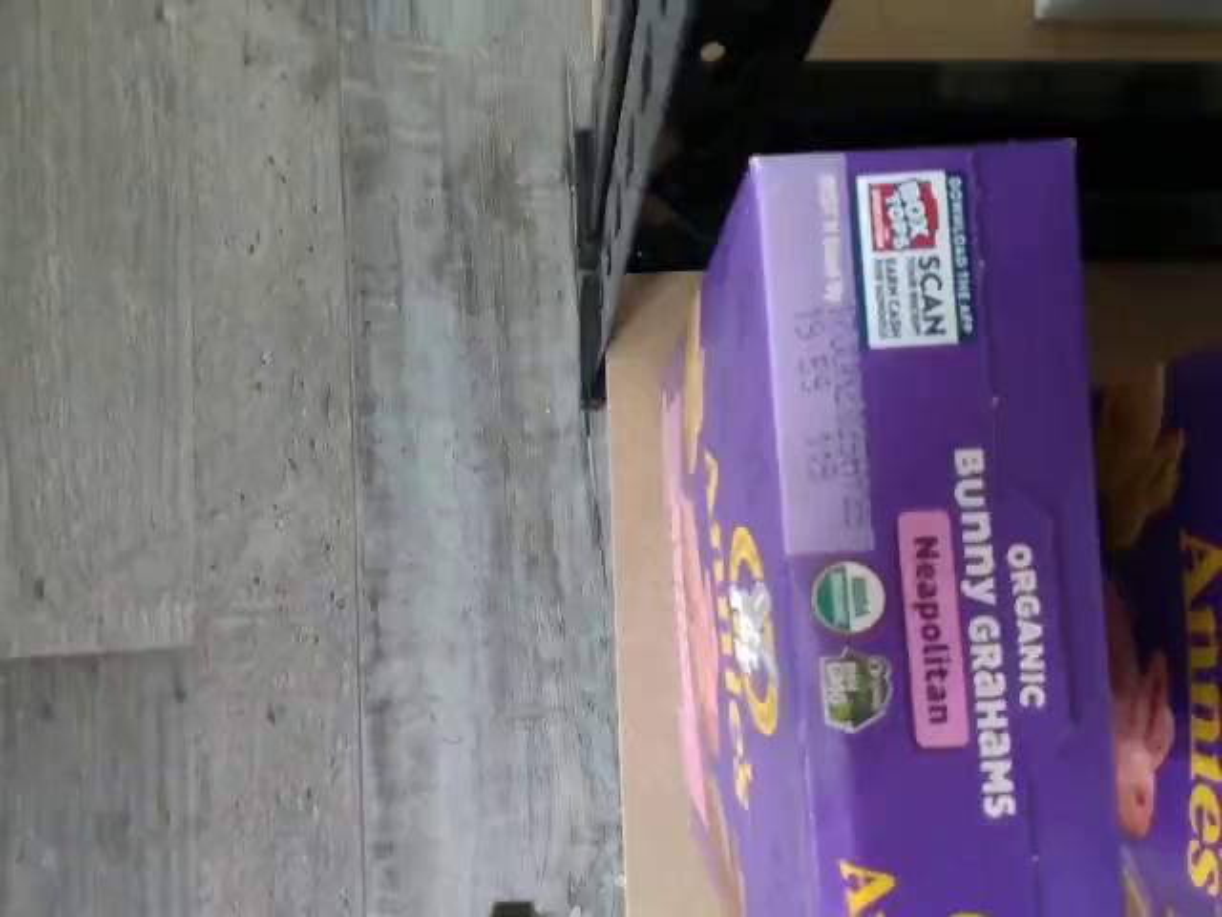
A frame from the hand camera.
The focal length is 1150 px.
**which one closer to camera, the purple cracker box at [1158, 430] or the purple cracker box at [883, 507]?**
the purple cracker box at [883, 507]

